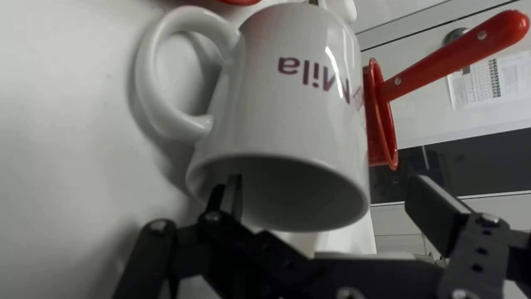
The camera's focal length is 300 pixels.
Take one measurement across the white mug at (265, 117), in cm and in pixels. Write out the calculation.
True size ≈ 9.8 cm
Edge pixels: (151, 122), (364, 113)
Size in the image = sqrt((364 - 151)^2 + (122 - 113)^2) = 213 px
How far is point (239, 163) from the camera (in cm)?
17.3
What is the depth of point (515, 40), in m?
0.15
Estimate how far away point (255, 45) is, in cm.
14.7
